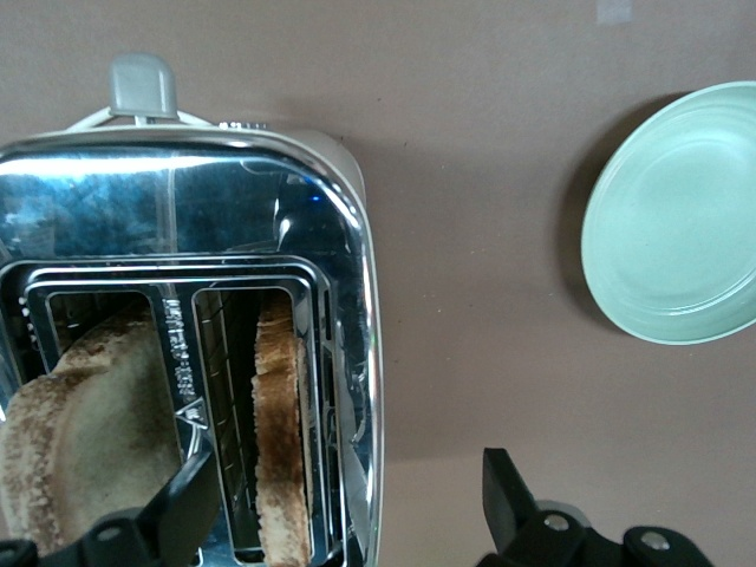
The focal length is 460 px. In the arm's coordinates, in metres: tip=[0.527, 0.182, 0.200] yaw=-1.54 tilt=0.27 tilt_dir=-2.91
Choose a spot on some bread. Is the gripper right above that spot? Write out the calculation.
Bread: at (88, 434)
Spot straight below the gripper: (353, 415)
Offset right in the image ≈ -0.093 m
Offset up in the image ≈ 0.014 m (as if seen from straight overhead; perspective puts the point's pixel below the landing spot)
Image right, in the arm's axes = (cos(yaw), sin(yaw)) = (cos(-1.54), sin(-1.54)) = (0.031, -1.000)
Image up, in the arm's axes = (-sin(yaw), cos(yaw)) = (1.000, 0.031)
Move = offset right × image right + offset up × image up = -0.093 × (0.031, -1.000) + 0.014 × (1.000, 0.031) = (0.011, 0.093) m
Target = tip + move = (0.527, 0.182) + (0.011, 0.093) = (0.538, 0.275) m
Length of the move = √(0.011² + 0.093²) = 0.094 m
Lined up (within 0.02 m)? 0.094 ≥ 0.02, so no
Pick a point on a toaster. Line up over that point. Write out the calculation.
Toaster: at (169, 209)
Spot straight below the gripper: (353, 415)
Offset right in the image ≈ -0.058 m
Offset up in the image ≈ 0.089 m
Image right, in the arm's axes = (cos(yaw), sin(yaw)) = (cos(-1.54), sin(-1.54)) = (0.031, -1.000)
Image up, in the arm's axes = (-sin(yaw), cos(yaw)) = (1.000, 0.031)
Move = offset right × image right + offset up × image up = -0.058 × (0.031, -1.000) + 0.089 × (1.000, 0.031) = (0.087, 0.061) m
Target = tip + move = (0.527, 0.182) + (0.087, 0.061) = (0.614, 0.243) m
Length of the move = √(0.087² + 0.061²) = 0.106 m
Lined up already (within 0.02 m)? 0.106 ≥ 0.02, so no
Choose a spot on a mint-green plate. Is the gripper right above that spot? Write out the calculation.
Mint-green plate: at (670, 215)
Spot straight below the gripper: (353, 415)
Offset right in the image ≈ 0.248 m
Offset up in the image ≈ 0.042 m
Image right, in the arm's axes = (cos(yaw), sin(yaw)) = (cos(-1.54), sin(-1.54)) = (0.031, -1.000)
Image up, in the arm's axes = (-sin(yaw), cos(yaw)) = (1.000, 0.031)
Move = offset right × image right + offset up × image up = 0.248 × (0.031, -1.000) + 0.042 × (1.000, 0.031) = (0.050, -0.247) m
Target = tip + move = (0.527, 0.182) + (0.050, -0.247) = (0.577, -0.065) m
Length of the move = √(0.050² + (-0.247)²) = 0.252 m
Lined up (within 0.02 m)? 0.252 ≥ 0.02, so no
